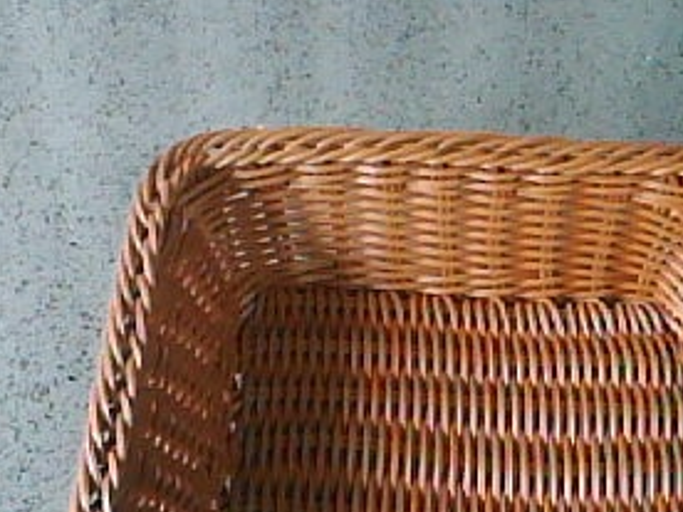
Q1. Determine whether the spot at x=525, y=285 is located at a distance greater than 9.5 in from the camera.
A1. Yes

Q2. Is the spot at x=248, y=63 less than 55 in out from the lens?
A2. Yes

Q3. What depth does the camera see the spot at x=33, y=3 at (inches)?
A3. Depth: 23.7 in.

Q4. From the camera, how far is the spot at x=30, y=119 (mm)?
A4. Roughly 556 mm.

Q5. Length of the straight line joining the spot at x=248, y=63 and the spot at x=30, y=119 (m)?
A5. Close to 0.100 m.

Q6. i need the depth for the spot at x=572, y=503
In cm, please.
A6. It's roughly 42.7 cm from the lens.

